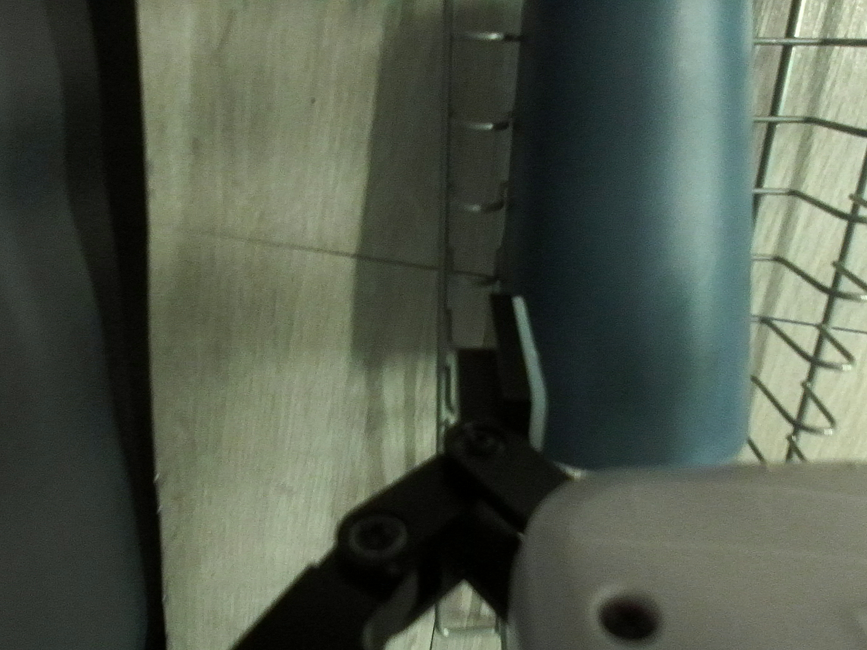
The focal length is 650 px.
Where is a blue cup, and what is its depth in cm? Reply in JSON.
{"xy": [639, 217], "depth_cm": 19.1}
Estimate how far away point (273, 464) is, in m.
0.334
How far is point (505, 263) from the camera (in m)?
0.218
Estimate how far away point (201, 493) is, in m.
0.346
